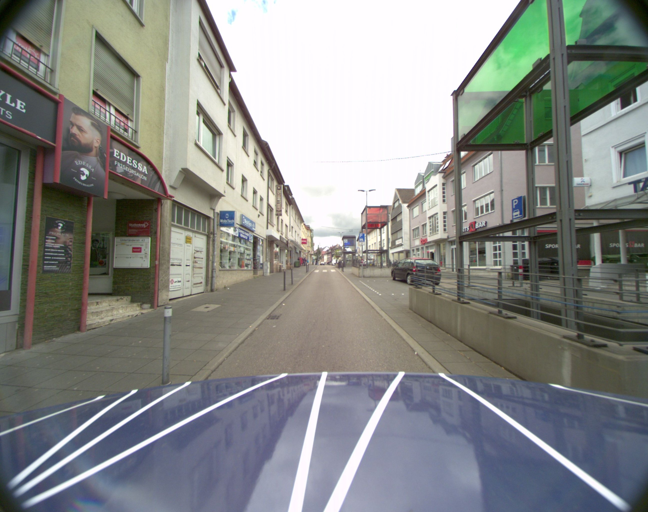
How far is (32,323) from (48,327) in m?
0.21

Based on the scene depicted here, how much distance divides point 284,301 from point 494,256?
1660 cm

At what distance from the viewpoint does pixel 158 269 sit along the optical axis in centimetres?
637

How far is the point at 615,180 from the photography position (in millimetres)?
9697

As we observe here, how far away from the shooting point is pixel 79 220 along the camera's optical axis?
14.1ft

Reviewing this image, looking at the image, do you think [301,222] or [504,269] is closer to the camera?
[504,269]

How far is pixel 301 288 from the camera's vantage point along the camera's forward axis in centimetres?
1253

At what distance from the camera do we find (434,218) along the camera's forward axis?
80.9ft

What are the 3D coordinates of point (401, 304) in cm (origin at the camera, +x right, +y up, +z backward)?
(254, -152, -762)

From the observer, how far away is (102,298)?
6224 mm

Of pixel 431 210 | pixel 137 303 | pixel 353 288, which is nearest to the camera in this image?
pixel 137 303

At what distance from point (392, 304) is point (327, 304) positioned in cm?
221

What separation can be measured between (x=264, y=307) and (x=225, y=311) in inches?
50.2

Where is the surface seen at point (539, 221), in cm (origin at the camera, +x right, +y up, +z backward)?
(1467, 252, -1558)

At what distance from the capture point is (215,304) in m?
7.59

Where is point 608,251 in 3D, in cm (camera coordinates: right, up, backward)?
(1936, 47, -1556)

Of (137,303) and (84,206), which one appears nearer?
(84,206)

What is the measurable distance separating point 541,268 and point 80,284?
69.2ft

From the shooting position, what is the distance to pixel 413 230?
107 ft

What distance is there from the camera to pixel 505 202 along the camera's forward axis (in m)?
15.7

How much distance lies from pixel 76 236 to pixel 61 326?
1.65 m

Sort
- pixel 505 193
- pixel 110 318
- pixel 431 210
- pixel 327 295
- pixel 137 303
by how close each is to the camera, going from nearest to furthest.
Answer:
pixel 110 318 < pixel 137 303 < pixel 327 295 < pixel 505 193 < pixel 431 210

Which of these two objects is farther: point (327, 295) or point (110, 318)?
point (327, 295)
